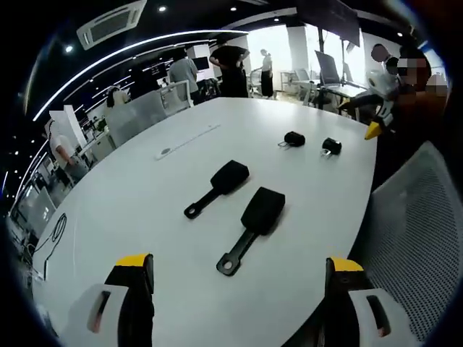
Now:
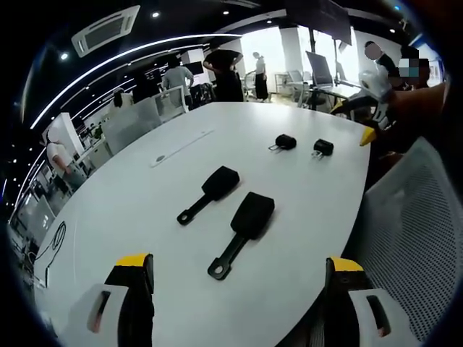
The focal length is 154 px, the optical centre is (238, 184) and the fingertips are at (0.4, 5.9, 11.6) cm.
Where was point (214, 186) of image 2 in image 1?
[223, 180]
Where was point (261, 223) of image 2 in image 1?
[271, 219]
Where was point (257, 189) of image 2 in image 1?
[267, 185]
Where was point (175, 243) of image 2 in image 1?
[181, 238]
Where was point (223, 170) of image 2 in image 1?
[232, 164]
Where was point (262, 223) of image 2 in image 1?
[273, 218]
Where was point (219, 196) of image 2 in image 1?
[228, 191]
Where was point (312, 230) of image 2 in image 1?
[321, 227]
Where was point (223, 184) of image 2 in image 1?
[232, 178]
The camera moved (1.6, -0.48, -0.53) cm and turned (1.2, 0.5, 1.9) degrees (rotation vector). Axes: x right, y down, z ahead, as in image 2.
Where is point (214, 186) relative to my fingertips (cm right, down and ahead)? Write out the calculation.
In image 1: (223, 180)
Lens distortion: small
Corrected for the turn = (223, 180) rotated by (-1.2, -0.5, -1.9) degrees = (222, 184)
Disparity in x = 222 − 214 = 8 px, too small to triangulate
Depth ≈ 30.9 cm
Right of the camera ≈ -5.0 cm
Down from the camera ≈ 0.4 cm
From the fingertips = (right, down, depth) − fingertips = (-5.0, 0.4, 30.9) − (0.4, 5.9, 11.6) = (-5.4, -5.5, 19.3) cm
Would the fingertips close on that exact spot? no
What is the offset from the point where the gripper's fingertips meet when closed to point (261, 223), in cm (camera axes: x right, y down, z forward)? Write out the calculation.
In image 1: (271, 219)
Lens distortion: too large to triangulate
Depth ≈ 23.6 cm
Right of the camera ≈ 3.5 cm
Down from the camera ≈ 6.2 cm
From the fingertips = (right, down, depth) − fingertips = (3.5, 6.2, 23.6) − (0.4, 5.9, 11.6) = (3.1, 0.3, 12.0) cm
Would the fingertips close on that exact spot? no
